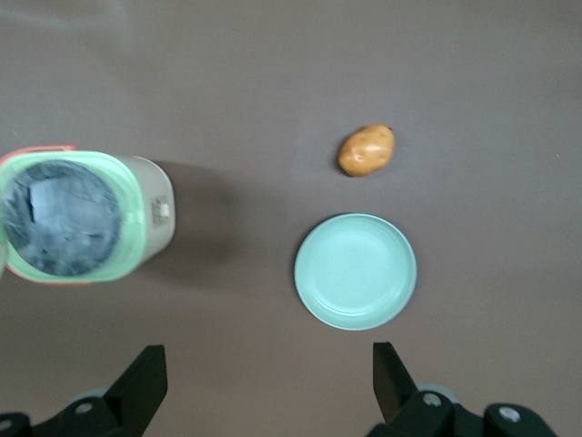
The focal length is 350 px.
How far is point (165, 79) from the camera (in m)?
0.56
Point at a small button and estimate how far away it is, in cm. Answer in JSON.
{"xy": [163, 212], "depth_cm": 50.5}
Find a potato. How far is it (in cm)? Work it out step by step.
Position in the image: (366, 150)
Edge pixels: (338, 164), (393, 137)
Apparent size = sqrt((393 - 338)^2 + (164 - 137)^2) = 61 px
Real size: about 9.2 cm
Depth = focal length * real size / apparent size = 350 * 9.2 / 61 = 52.8 cm
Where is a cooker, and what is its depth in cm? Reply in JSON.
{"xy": [73, 218], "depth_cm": 40.7}
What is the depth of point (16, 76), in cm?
55.7
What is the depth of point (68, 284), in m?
0.60
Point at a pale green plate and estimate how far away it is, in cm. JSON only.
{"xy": [356, 270], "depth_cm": 59.2}
